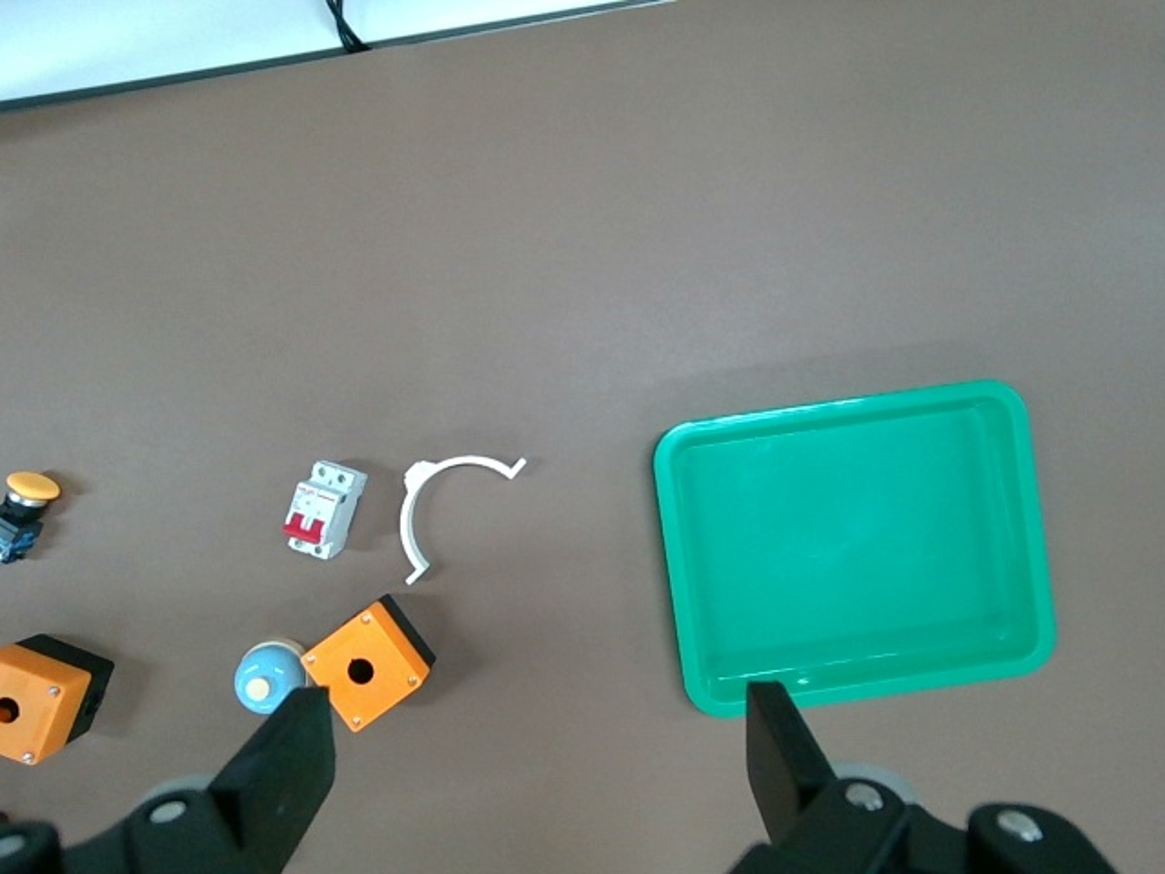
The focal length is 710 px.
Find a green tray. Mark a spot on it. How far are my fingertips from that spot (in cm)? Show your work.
Where the fingertips would meet: at (540, 696), depth ≈ 16.4 cm
Green tray: at (856, 550), depth ≈ 64.1 cm
Ahead = object depth − fingertip depth = 64.1 − 16.4 = 47.7 cm
Right of the fingertips ≈ 25.7 cm
Down from the fingertips ≈ 4.1 cm
Total distance = √(ahead² + right² + down²) = √(47.7² + 25.7² + 4.1²) = 54.3 cm
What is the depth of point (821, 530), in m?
0.64
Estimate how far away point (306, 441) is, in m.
0.64
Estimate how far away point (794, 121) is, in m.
0.63
